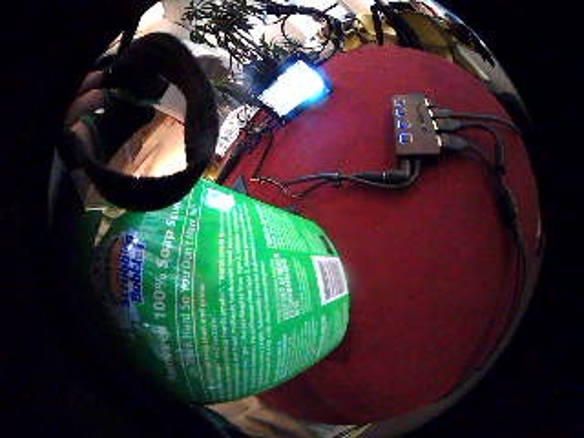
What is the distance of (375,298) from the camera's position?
0.285 ft

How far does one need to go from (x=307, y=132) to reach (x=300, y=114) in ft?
0.26

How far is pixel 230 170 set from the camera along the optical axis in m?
0.44

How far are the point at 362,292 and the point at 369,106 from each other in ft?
0.71

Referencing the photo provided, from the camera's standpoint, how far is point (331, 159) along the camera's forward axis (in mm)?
160

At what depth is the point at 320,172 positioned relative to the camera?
6.51 inches

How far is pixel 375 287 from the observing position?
0.09 meters

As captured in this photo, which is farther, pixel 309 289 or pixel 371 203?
pixel 371 203

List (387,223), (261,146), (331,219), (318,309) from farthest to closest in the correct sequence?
(261,146), (331,219), (387,223), (318,309)

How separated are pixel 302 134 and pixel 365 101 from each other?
0.12 m

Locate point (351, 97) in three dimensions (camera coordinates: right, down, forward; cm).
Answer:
(8.6, -17.8, 16.7)

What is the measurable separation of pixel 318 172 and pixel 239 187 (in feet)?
0.69

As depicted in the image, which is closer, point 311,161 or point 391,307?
point 391,307

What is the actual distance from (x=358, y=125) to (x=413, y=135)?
3.06 inches

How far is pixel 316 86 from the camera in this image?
0.20m

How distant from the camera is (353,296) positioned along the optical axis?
0.10m

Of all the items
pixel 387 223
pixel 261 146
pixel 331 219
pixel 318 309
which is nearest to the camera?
pixel 318 309

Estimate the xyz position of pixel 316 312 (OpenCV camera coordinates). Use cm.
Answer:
(1.2, 6.0, 6.9)

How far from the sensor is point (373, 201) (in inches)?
4.42

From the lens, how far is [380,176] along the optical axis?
0.10 metres

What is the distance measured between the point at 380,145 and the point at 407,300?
14.4 cm

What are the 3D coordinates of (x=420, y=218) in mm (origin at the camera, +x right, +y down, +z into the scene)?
(95, 5, 82)

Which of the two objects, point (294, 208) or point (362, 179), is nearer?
point (362, 179)
